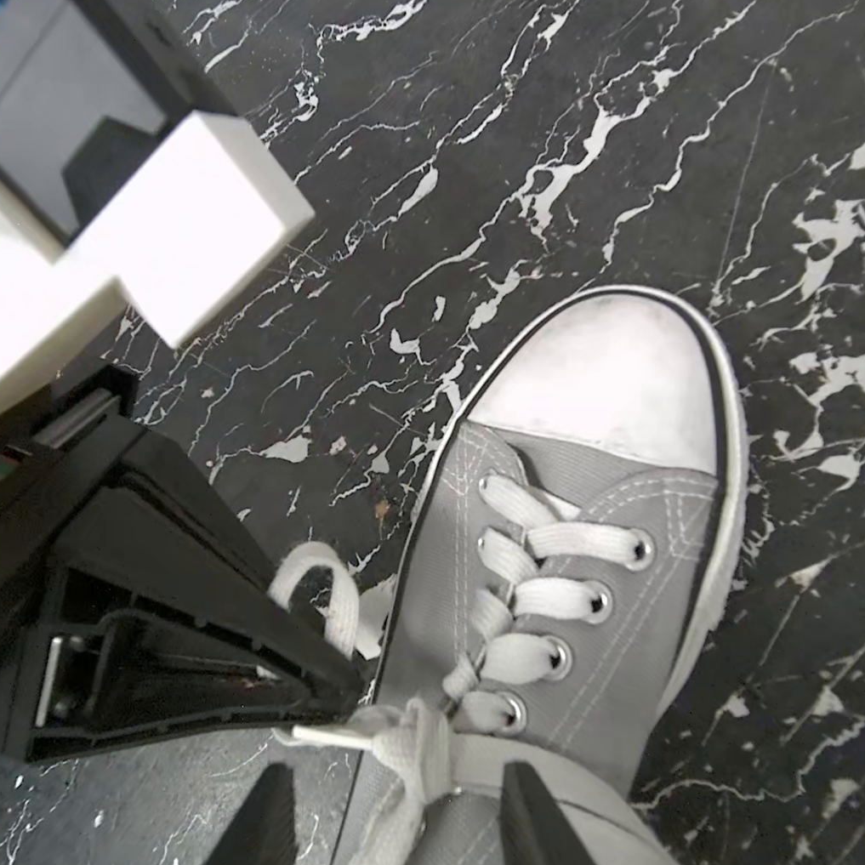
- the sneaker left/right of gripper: right
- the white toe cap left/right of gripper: right
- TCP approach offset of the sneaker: 6 cm
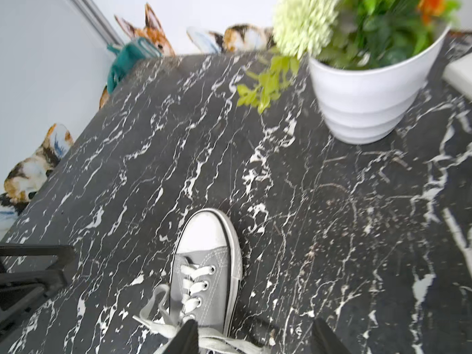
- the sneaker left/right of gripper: left
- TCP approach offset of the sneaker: 11 cm
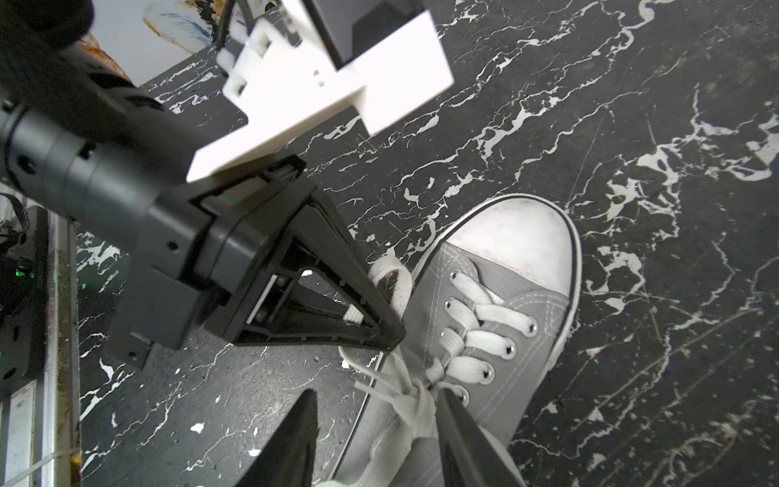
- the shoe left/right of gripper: right
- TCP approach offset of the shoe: 5 cm
